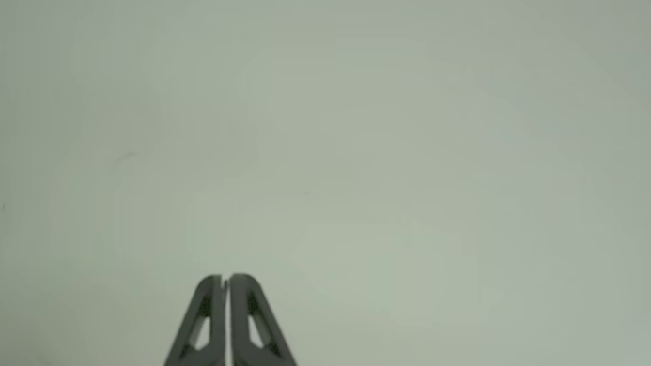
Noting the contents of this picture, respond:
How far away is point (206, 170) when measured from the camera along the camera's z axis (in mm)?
588

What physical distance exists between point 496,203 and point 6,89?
0.650 metres

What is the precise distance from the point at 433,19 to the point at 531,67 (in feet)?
0.443

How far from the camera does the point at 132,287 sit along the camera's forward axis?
24.64 inches

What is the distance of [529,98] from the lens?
0.637 meters

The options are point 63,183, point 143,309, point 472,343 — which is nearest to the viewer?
point 63,183

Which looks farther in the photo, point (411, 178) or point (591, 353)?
point (591, 353)

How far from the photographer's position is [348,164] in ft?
2.051

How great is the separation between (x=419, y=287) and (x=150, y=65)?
1.609 feet

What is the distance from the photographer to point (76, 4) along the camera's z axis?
49.0 centimetres

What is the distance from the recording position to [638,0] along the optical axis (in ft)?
2.018

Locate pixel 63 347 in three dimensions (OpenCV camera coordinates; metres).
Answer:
(-0.415, 0.262, 0.639)

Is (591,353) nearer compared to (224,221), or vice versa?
(224,221)

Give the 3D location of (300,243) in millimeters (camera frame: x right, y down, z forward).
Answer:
(-35, 86, 654)

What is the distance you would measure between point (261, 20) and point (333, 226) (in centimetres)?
28.1

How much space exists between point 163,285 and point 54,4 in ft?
1.279

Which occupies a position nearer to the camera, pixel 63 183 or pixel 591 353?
pixel 63 183

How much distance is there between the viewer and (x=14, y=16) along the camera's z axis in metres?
0.478

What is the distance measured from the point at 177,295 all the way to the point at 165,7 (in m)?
0.386

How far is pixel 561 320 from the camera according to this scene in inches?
30.47

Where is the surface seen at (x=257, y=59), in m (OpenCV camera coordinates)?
(-0.080, -0.144, 0.556)

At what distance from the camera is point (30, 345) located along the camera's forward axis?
626 mm

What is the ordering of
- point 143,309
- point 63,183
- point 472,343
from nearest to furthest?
point 63,183 < point 143,309 < point 472,343
